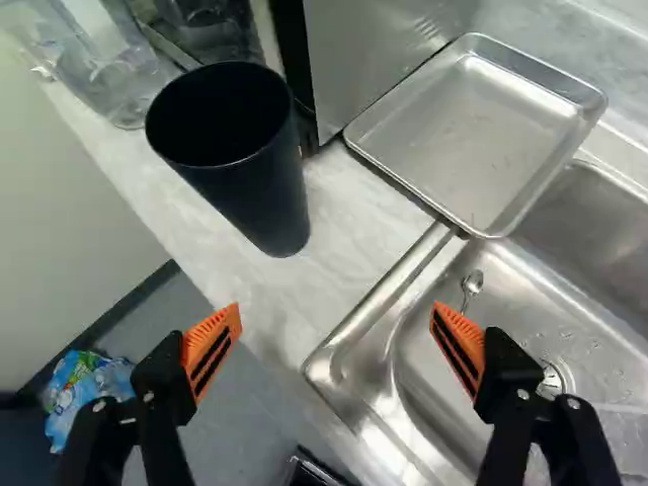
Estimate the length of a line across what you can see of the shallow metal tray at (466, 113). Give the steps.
Real span ≈ 24.1 cm
Opposite edges: (412, 75), (555, 177)
Span in the image = √((555 - 412)² + (177 - 75)²) = 176 px
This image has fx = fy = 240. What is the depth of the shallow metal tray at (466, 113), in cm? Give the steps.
Depth = focal length · real span / span in the image = 240 · 24.1 / 176 = 32.9 cm
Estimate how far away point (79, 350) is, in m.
1.082
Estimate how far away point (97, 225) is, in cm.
82.0
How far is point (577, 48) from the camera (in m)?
0.333
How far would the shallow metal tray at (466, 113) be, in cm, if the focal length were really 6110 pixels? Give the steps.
Depth = focal length · real span / span in the image = 6110 · 24.1 / 176 = 836.7 cm
